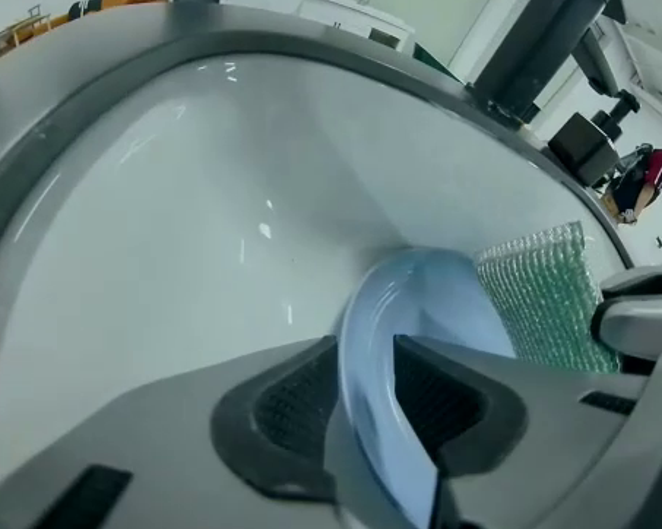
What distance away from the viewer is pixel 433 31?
1417 mm

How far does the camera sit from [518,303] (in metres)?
0.108

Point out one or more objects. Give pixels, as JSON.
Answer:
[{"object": "pale blue plate", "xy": [436, 297]}]

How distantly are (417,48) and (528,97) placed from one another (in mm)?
2346

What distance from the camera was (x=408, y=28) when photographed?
3.848 ft

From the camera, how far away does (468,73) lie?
166.9 centimetres

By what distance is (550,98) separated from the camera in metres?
1.731

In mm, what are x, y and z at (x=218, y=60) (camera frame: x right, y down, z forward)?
(-58, -93, 74)

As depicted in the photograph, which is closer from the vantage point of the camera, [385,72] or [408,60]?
[385,72]

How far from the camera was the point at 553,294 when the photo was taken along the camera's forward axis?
0.272ft

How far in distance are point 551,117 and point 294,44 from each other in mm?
4261

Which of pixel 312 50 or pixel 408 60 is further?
pixel 408 60

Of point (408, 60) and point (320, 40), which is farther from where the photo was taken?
point (408, 60)

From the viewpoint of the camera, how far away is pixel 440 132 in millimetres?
122

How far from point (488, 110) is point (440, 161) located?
63 mm

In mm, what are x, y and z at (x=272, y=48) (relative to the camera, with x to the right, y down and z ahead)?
(-35, -109, 82)

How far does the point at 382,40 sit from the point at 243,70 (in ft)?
7.374

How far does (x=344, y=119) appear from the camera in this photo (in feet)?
0.385
